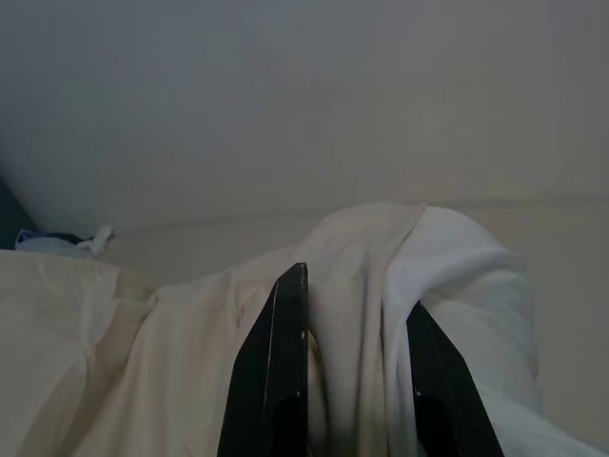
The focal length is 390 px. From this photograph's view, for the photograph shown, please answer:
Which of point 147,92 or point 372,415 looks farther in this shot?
point 147,92

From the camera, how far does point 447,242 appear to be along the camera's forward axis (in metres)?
0.130

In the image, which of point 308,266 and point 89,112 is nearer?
point 308,266

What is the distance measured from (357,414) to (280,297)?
0.027 metres

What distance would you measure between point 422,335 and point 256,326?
33 mm

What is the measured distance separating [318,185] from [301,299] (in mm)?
755

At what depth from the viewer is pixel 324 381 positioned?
0.080 meters

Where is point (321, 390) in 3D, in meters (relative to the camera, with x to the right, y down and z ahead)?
(0.003, 0.034, 0.079)

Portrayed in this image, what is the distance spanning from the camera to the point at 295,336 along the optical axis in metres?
0.072

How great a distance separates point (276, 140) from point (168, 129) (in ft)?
0.752

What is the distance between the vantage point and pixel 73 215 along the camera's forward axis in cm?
97.4

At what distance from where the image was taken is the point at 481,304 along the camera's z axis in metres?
0.122

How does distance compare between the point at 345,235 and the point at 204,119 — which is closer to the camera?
the point at 345,235

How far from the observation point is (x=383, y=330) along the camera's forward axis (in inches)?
3.19

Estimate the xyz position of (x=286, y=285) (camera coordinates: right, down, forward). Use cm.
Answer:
(-0.4, 1.4, 8.4)

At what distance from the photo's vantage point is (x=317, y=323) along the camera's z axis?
0.290 feet

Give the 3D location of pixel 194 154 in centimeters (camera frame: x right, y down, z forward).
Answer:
(-23.7, -14.6, 82.9)

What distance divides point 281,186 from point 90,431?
2.402 feet

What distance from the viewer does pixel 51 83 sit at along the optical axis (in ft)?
2.613

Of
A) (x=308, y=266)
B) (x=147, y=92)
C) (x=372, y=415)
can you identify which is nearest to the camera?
(x=372, y=415)

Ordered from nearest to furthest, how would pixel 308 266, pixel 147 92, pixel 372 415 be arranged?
pixel 372 415 → pixel 308 266 → pixel 147 92

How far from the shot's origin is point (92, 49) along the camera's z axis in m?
0.766

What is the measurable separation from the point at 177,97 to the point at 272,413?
81.4 cm
